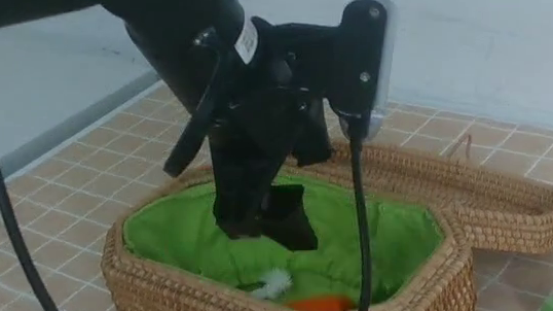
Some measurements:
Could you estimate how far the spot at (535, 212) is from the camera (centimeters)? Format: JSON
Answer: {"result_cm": 73.9}
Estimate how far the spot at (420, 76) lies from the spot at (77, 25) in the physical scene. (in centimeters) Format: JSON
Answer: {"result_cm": 61.9}
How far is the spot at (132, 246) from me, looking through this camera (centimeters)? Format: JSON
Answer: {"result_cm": 69.4}
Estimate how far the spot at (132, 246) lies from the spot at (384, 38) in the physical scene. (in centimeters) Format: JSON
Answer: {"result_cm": 28.2}
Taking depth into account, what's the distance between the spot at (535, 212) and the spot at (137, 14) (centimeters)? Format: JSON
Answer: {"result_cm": 41.5}
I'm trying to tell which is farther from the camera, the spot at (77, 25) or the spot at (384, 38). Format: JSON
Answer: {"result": "spot at (77, 25)"}
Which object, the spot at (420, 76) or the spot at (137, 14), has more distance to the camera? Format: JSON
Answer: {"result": "spot at (420, 76)"}
